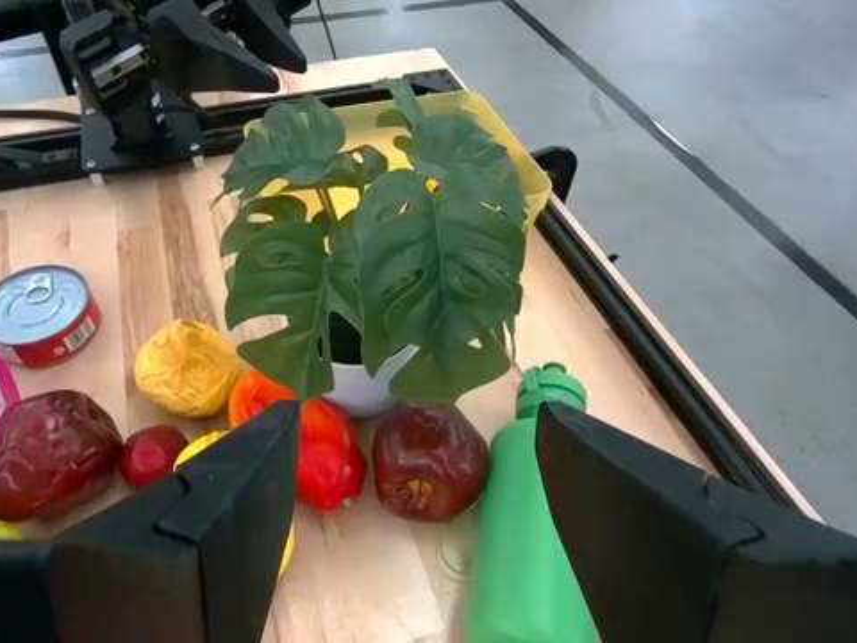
Horizontally, the green bottle is offset from the gripper to the right.
To land the fingertips on the red pepper at (331, 463), translate the gripper 3.2 cm left, 15.6 cm down and 21.8 cm forward.
Along the tool axis, the green bottle sits beyond the tool tip by 13.9 cm.
The gripper's vertical error to the green bottle, expressed in its own frame, is 18.8 cm down.
